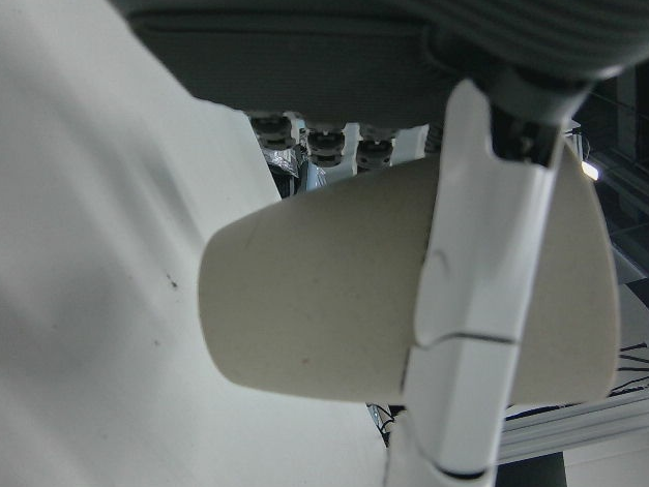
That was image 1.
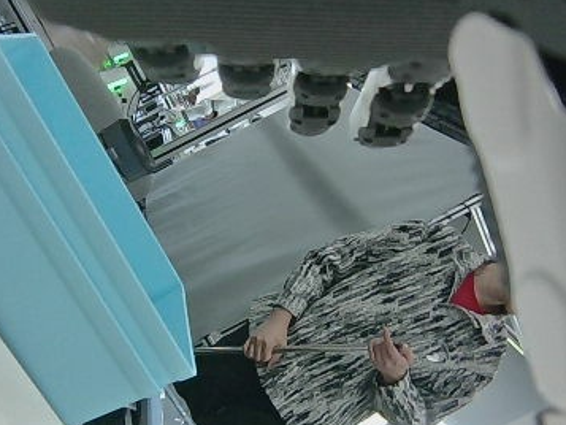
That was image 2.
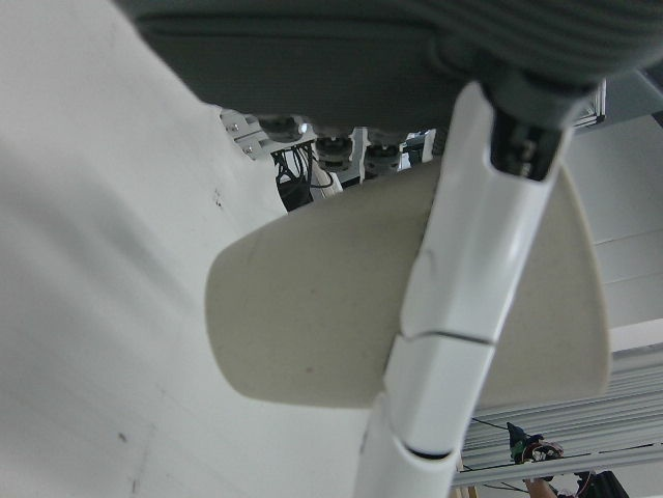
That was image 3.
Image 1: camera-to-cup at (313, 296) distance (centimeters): 11.3
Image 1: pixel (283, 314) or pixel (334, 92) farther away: pixel (283, 314)
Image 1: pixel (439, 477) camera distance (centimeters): 8.4
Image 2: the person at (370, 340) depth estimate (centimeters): 187.8
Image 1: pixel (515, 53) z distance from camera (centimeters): 6.3
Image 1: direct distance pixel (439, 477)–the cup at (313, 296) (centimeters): 4.7
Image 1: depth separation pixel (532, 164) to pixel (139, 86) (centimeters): 20.8
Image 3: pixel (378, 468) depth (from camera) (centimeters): 9.2
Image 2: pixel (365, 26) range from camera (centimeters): 8.7
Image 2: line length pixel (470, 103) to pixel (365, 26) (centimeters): 1.5
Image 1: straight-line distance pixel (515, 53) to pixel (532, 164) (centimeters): 1.7
